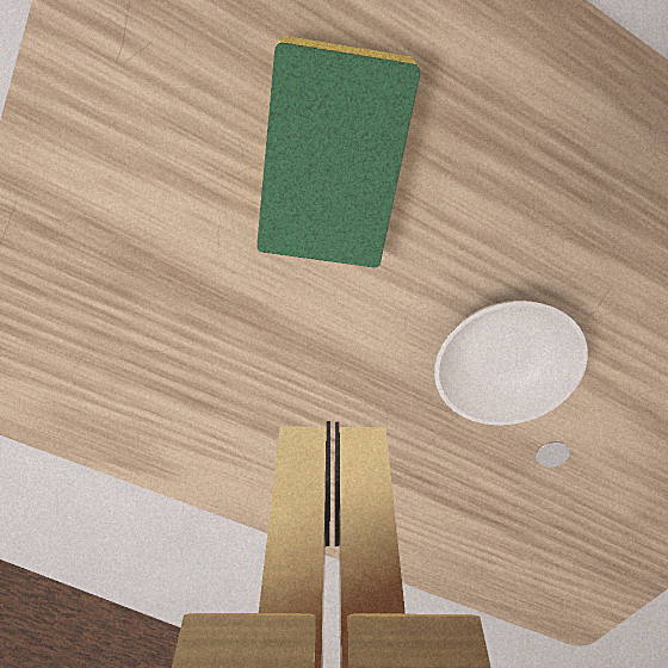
Operator: is the spot at pixel 162,280 on the gripper's right side
Robot: no
Operator: Compute the distance along the gripper's forward axis from the finger tips to the coin at pixel 552,453. Give it in centimetres. Digits only.
Robot: 25.0
Operator: The bowl at pixel 511,363 — left of the gripper or not?
Robot: no
Operator: how far ahead of the gripper tips is the sponge at pixel 334,149 along its axis
Give it in centimetres. Digits only.
Robot: 21.9
Operator: Checking: how far is the spot at pixel 169,401 from my camera right now? Give it in centimetres. Digits only.
Robot: 44.9
Operator: Find: distance between gripper tips and the spot at pixel 604,105. Give it in centimetres. Digits only.
Robot: 29.2
